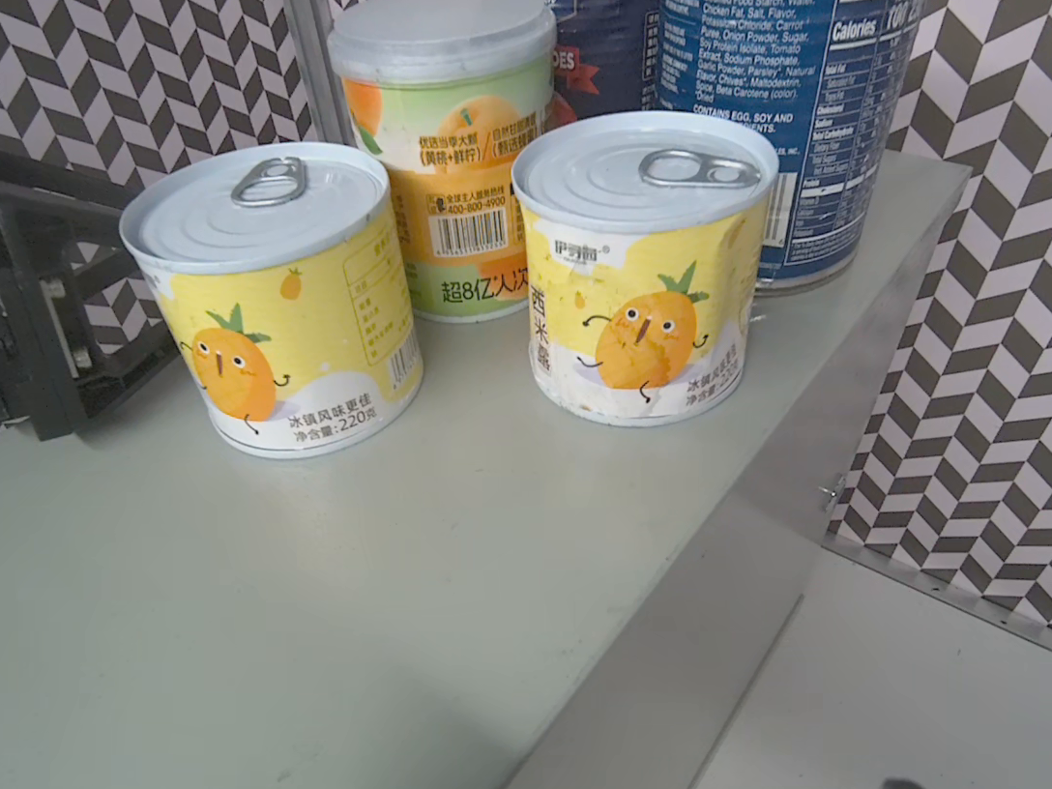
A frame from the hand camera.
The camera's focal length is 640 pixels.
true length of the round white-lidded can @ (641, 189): 10 cm
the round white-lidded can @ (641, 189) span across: 6 cm
